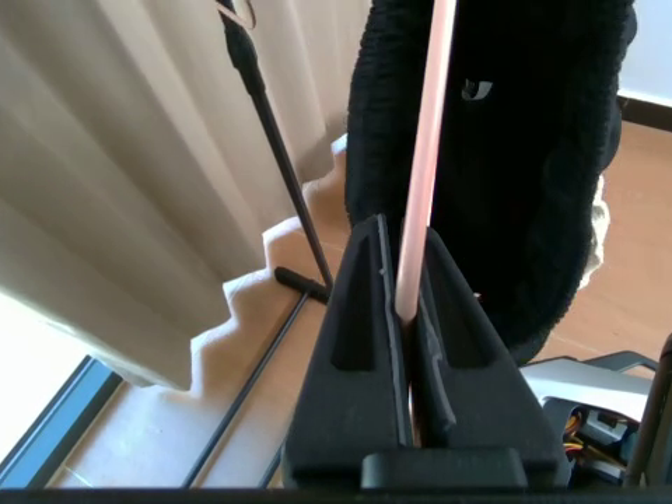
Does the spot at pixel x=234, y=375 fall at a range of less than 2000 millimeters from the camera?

Yes

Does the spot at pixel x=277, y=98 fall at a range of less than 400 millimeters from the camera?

No

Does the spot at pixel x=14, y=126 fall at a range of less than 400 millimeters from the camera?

No

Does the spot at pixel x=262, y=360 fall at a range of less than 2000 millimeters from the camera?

Yes

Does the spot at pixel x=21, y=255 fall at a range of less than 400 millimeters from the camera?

No

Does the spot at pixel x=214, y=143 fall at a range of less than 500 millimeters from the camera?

No

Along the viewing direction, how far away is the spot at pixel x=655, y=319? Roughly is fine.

1154 millimeters

